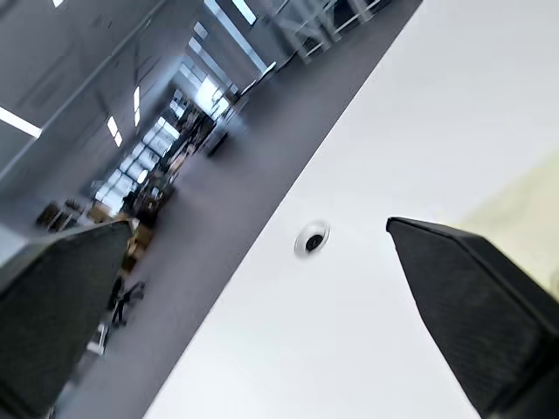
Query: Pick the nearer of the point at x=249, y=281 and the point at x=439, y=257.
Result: point at x=439, y=257
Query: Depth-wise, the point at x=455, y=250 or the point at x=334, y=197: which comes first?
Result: point at x=455, y=250
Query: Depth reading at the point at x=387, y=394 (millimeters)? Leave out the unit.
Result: 206
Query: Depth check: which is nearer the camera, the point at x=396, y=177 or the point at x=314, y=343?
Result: point at x=314, y=343
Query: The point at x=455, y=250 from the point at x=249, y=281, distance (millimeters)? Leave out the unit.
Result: 402
